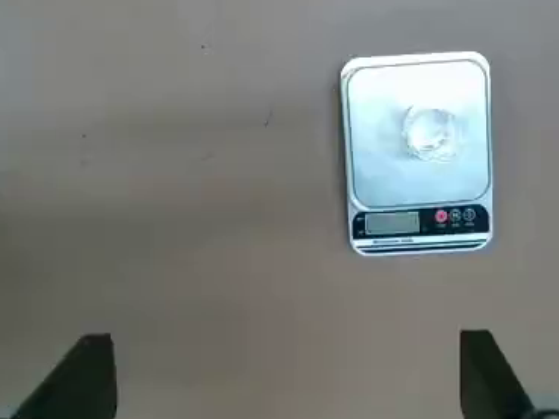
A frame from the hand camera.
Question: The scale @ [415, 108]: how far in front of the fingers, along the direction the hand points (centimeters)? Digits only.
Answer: 41.8

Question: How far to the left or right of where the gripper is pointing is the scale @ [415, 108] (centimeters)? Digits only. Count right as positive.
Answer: 9.5

